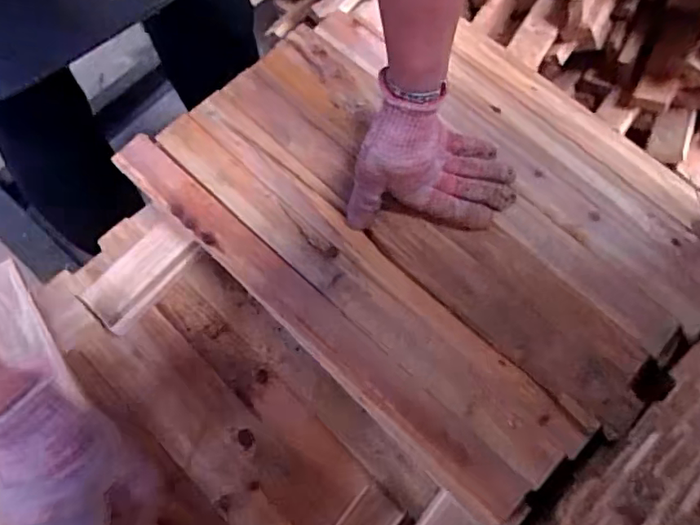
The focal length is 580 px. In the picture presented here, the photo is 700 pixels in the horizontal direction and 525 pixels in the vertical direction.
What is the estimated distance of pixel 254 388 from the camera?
1.861ft

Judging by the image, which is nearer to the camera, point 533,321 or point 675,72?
point 533,321

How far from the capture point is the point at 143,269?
1.875 ft

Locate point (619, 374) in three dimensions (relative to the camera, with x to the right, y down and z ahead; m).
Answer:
(0.234, 0.097, 0.499)

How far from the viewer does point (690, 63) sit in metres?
0.64

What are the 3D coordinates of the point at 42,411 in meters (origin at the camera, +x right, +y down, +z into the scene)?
(-0.197, 0.095, 0.368)

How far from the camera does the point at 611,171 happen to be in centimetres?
55.2

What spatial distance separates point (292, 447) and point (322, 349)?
0.11 metres

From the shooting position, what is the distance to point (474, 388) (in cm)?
49.8

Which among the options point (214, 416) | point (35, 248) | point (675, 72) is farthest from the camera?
point (35, 248)

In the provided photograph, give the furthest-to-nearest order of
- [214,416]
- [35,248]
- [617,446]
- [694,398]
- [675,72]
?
[35,248] → [675,72] → [214,416] → [617,446] → [694,398]

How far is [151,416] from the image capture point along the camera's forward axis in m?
0.56

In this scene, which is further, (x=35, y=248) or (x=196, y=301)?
(x=35, y=248)

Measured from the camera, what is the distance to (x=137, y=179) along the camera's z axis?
1.847 feet

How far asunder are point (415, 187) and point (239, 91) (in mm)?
217

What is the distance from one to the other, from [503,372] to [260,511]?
255 millimetres

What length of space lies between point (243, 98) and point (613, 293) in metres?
0.41

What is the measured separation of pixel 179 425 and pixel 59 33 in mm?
394

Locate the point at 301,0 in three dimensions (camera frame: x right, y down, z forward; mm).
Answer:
(-79, -429, 941)

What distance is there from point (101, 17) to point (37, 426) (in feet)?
1.35

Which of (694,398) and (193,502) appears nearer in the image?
(694,398)

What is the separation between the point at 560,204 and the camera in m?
0.54

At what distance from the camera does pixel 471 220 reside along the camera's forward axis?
534mm
